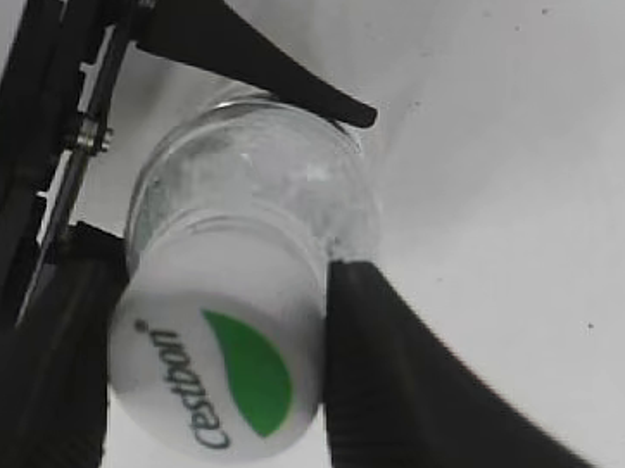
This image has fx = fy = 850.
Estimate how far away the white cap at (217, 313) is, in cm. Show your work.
True size ≈ 3.4 cm
Opposite edges: (213, 459), (220, 218)
Apparent size = √((220 - 213)² + (459 - 218)²) = 241 px
Depth = focal length × true size / apparent size = 850 × 3.4 / 241 = 12.0 cm
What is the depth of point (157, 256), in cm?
12.0
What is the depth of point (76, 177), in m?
0.230
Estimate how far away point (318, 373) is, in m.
0.116
